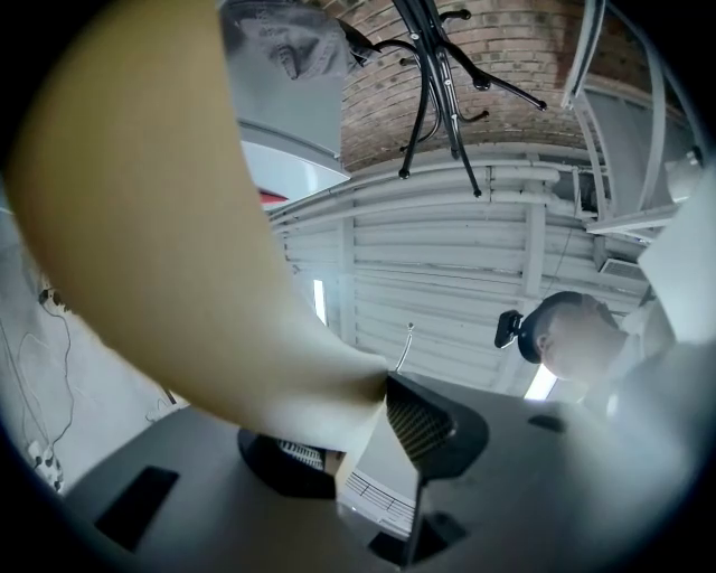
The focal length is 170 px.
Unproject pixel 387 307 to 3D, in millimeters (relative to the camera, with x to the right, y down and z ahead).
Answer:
(337, 239, 2089)

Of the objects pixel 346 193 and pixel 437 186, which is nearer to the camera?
pixel 437 186

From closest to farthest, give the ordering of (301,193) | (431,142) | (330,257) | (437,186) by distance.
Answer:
1. (301,193)
2. (431,142)
3. (437,186)
4. (330,257)

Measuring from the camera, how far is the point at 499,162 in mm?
790

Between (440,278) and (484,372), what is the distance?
1.169 m

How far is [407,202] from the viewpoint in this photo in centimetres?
128.7

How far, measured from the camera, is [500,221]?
3.920 feet

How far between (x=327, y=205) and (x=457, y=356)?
89.09 inches

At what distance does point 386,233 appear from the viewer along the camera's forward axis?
1902 millimetres

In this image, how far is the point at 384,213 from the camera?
1861mm

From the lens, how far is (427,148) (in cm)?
105.8

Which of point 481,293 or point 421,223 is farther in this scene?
point 421,223

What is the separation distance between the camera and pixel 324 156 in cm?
34.0

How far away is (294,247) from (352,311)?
168.3cm

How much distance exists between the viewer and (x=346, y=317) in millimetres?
2302

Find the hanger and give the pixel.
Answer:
[169,224]

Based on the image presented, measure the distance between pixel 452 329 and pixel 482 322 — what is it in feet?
1.054

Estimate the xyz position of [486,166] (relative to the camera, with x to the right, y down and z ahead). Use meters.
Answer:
(0.873, -0.852, 0.862)
